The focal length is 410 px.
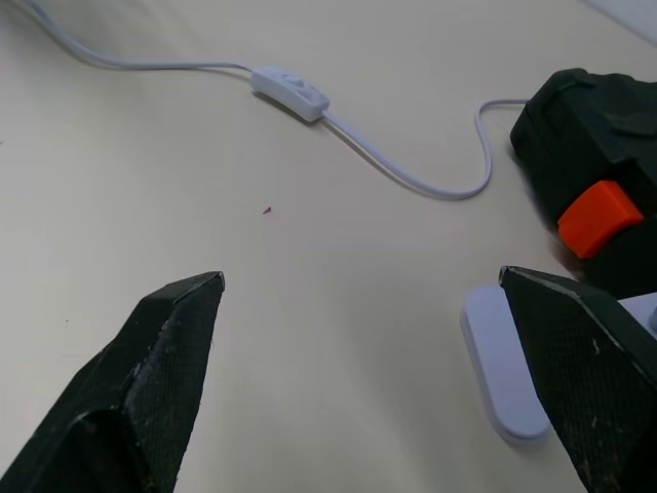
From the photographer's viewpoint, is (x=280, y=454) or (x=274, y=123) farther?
(x=274, y=123)

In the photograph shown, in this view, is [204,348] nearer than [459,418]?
Yes

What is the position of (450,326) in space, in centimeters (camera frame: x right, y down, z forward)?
(6.6, 4.2, 21.1)

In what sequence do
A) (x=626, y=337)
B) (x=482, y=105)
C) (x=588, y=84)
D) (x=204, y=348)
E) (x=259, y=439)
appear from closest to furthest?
1. (x=626, y=337)
2. (x=204, y=348)
3. (x=259, y=439)
4. (x=588, y=84)
5. (x=482, y=105)

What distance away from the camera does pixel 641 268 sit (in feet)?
0.682

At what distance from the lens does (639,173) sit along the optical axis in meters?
0.218

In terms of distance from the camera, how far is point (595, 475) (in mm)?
66

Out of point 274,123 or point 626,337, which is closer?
point 626,337

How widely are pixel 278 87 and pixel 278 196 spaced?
9.1cm

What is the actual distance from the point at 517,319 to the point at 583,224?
179 millimetres

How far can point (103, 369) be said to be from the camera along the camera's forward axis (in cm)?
6.1

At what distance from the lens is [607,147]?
9.14 inches

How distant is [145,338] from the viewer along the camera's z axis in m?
0.066

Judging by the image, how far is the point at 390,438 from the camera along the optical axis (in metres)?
0.167

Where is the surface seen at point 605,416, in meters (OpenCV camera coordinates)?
(0.045, 0.027, 0.065)

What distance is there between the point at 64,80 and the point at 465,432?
310 millimetres

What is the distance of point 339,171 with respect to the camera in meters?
0.264

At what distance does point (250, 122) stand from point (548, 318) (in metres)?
0.234

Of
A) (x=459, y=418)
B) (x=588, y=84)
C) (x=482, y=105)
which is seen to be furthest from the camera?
(x=482, y=105)

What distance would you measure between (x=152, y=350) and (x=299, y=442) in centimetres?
10.5

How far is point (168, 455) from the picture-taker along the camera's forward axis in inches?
2.70

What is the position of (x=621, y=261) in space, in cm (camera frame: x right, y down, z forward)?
(16.2, 0.8, 21.8)

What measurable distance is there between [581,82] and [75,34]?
35.4 centimetres
